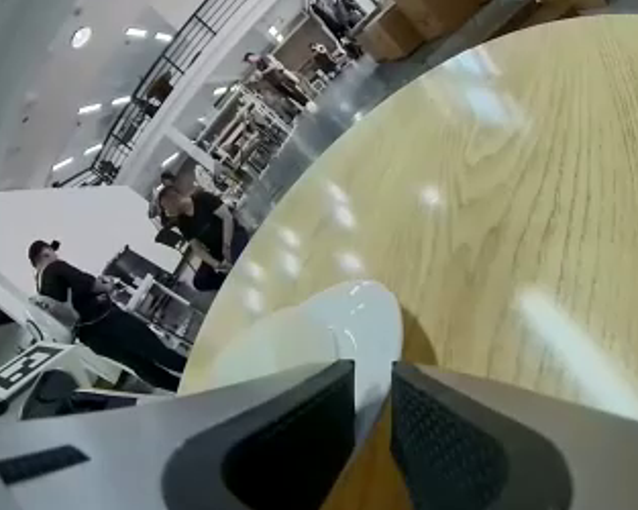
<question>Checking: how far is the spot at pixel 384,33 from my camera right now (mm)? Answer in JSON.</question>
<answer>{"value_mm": 2335}</answer>
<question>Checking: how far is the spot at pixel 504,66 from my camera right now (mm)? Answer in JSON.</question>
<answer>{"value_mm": 211}</answer>
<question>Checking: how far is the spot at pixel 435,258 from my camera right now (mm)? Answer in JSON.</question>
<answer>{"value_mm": 159}</answer>
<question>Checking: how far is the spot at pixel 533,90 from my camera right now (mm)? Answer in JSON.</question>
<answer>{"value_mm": 164}</answer>
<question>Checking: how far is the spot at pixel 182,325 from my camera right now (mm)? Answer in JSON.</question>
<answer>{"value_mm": 2974}</answer>
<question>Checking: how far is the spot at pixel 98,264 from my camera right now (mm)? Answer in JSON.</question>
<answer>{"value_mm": 4015}</answer>
